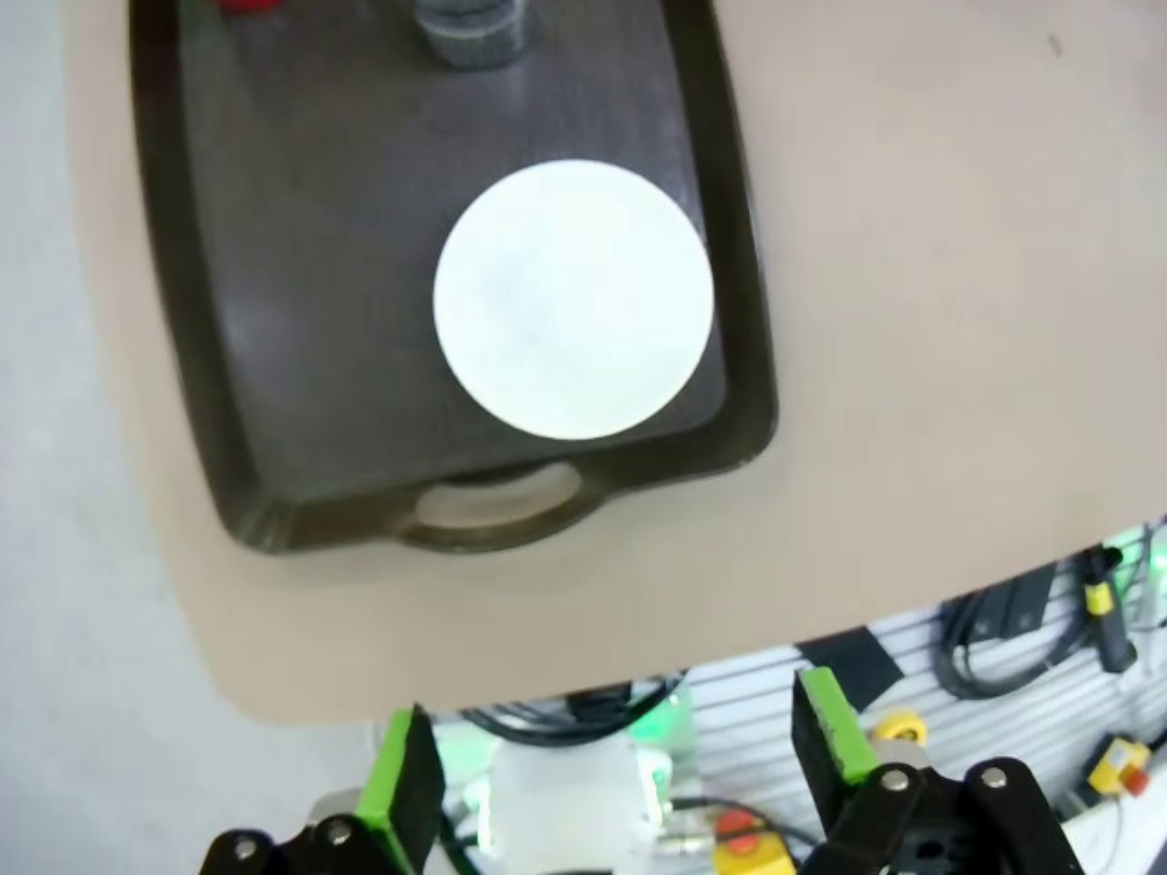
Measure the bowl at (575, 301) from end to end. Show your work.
Physical size ≈ 11.4 cm
Edges: (433, 300), (713, 300)
Size in pixels = 713 − 433 = 280 px
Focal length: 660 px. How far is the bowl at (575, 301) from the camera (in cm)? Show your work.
Depth = focal length × physical size / size in pixels = 660 × 11.4 / 280 = 26.9 cm
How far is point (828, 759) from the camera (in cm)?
10.3
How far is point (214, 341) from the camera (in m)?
0.302
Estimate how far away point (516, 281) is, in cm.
25.7
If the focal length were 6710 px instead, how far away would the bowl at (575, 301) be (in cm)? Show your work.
Depth = focal length × physical size / size in pixels = 6710 × 11.4 / 280 = 273.2 cm
